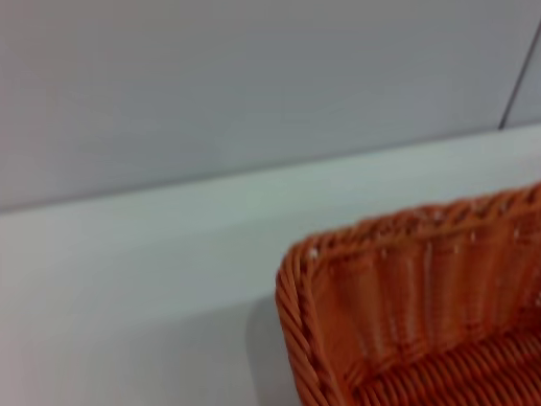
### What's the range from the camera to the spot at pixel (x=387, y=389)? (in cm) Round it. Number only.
39

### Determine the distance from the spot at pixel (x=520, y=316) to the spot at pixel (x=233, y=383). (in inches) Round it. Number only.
8

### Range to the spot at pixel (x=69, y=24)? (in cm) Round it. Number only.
39

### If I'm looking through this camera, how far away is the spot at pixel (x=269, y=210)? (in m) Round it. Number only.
0.49

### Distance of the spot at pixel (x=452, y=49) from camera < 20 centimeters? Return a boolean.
false

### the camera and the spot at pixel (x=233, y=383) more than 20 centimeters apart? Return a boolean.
true

